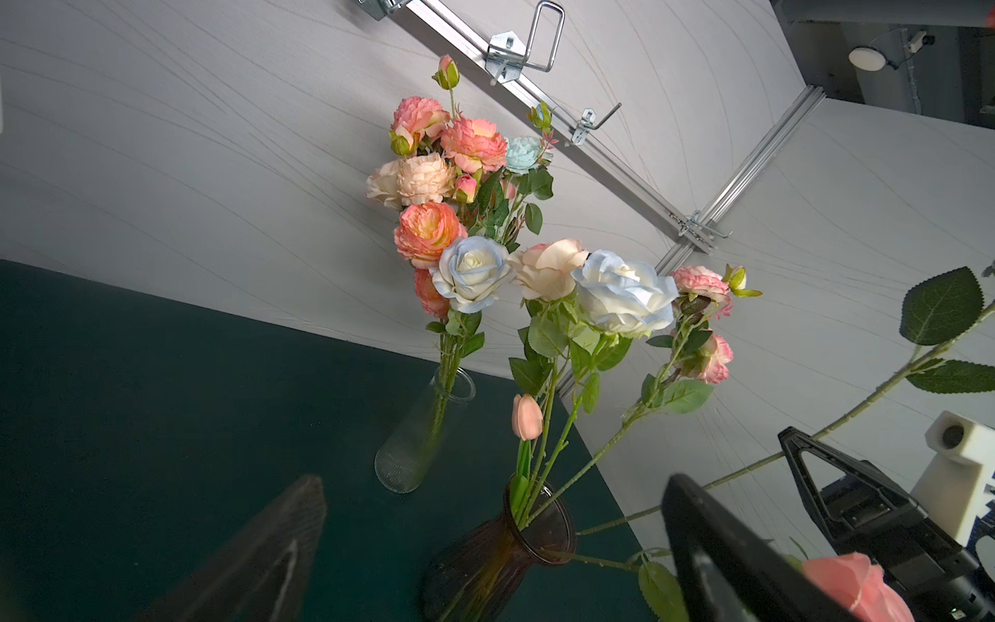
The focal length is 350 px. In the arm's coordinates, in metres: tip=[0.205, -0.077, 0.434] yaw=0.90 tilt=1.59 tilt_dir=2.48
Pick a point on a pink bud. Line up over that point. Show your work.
Pink bud: pixel (526, 413)
Spot straight below the gripper: below the image
Error right in the image ~ 0.123 m
Error up in the image ~ 0.224 m
Image right, in the arm's axes = (cos(yaw), sin(yaw)) = (cos(0.90), sin(0.90)) = (0.622, 0.783)
Image up, in the arm's axes = (-sin(yaw), cos(yaw)) = (-0.783, 0.622)
Move = error right * image right + error up * image up = 0.123 * (0.622, 0.783) + 0.224 * (-0.783, 0.622) = (-0.099, 0.236) m
Goal = tip + move = (0.205, -0.077) + (-0.099, 0.236) = (0.106, 0.159) m
Distance to move = sqrt((-0.099)**2 + 0.236**2) = 0.256 m
Lined up already (within 0.02 m)? 0.256 >= 0.02, so no
